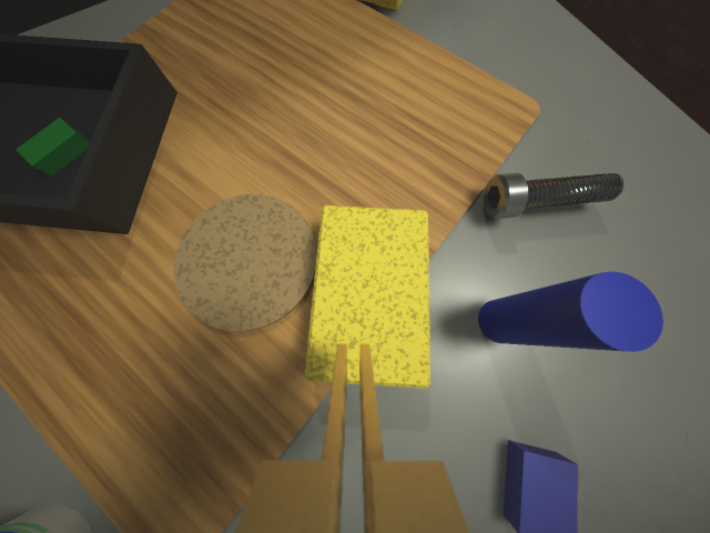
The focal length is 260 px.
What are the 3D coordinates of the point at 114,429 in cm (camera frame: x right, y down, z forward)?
(-15.1, 10.2, 16.2)

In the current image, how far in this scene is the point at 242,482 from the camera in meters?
0.154

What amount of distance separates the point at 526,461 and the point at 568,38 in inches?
14.12

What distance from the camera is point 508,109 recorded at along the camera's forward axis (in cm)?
22.2

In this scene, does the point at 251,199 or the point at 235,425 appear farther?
the point at 251,199

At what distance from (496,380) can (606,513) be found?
90 millimetres

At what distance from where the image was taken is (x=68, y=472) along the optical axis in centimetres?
15.8

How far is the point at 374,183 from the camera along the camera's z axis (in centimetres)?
20.5

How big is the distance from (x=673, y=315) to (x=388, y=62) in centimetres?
29.8

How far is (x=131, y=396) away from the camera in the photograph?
16.7 cm

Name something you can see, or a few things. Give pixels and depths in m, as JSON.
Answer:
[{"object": "sponge", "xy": [372, 294], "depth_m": 0.152}, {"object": "block", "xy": [540, 490], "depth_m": 0.141}, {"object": "cylinder", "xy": [578, 315], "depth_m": 0.099}, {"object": "coaster", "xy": [245, 262], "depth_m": 0.185}, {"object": "bolt", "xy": [547, 192], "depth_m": 0.176}, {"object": "tray", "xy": [80, 99], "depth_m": 0.224}]

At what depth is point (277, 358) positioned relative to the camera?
172 millimetres

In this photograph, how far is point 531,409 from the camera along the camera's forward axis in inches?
6.52

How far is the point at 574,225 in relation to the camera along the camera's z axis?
7.77 inches

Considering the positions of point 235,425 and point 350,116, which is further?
point 350,116

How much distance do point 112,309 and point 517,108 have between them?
35.5cm

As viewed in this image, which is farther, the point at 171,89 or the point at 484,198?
the point at 171,89

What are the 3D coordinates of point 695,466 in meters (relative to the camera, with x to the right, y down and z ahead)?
(0.207, 0.122, 0.157)
